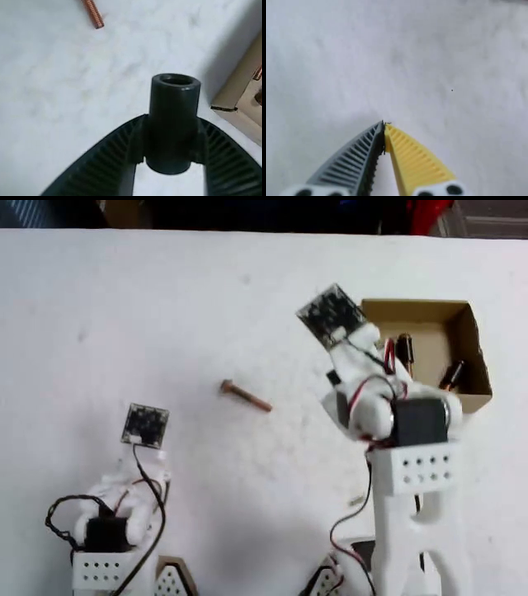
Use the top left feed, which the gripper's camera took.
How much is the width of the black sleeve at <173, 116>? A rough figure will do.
2 cm
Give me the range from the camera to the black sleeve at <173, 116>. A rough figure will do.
11 cm
